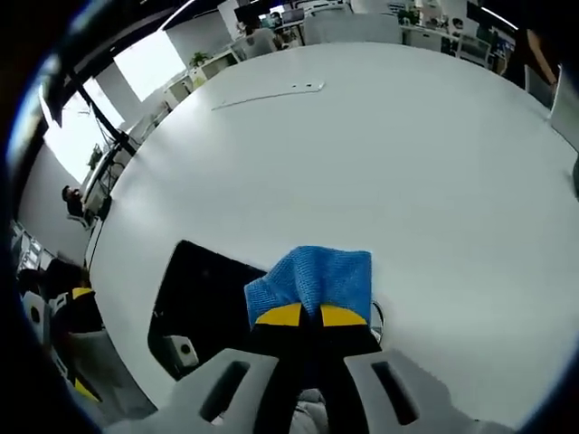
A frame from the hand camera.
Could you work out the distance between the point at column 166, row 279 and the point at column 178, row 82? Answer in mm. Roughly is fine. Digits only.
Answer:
5434
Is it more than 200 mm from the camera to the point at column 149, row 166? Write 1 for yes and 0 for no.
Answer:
1
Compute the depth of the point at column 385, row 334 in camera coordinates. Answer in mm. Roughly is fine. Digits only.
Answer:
108
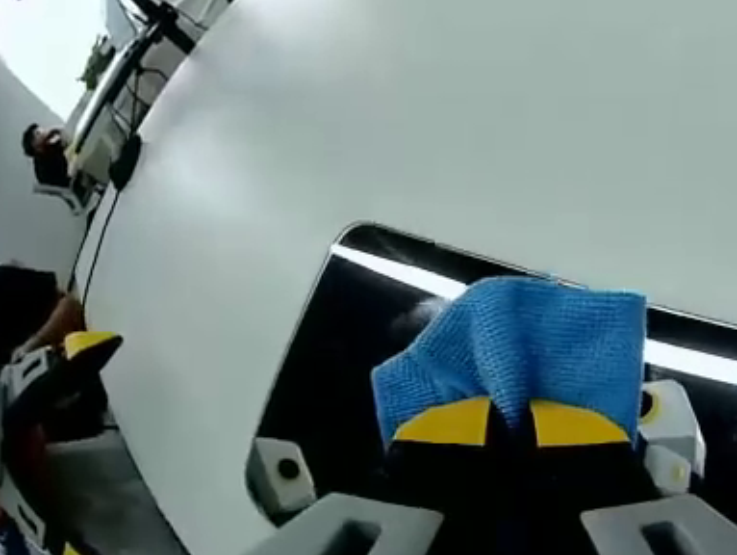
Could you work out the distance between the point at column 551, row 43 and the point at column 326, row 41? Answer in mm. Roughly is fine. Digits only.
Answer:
208
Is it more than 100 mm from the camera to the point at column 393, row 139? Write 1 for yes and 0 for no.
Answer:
1
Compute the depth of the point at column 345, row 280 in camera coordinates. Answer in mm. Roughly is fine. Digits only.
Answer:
194
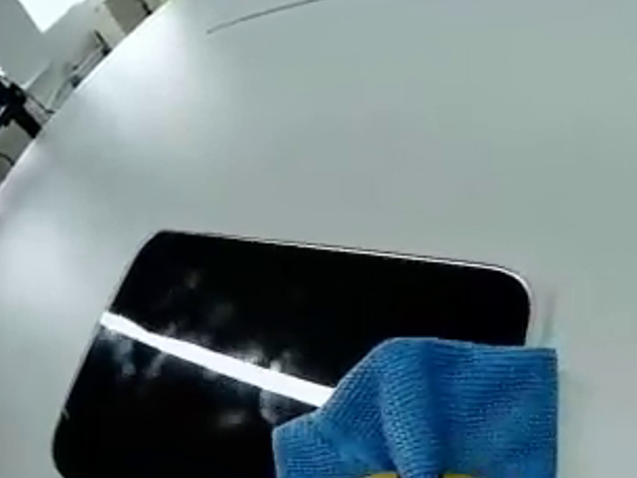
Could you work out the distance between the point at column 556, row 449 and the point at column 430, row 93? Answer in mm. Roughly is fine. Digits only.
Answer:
200
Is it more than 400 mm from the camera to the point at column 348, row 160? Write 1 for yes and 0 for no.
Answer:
0
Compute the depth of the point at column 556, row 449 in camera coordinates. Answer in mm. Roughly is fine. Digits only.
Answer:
104
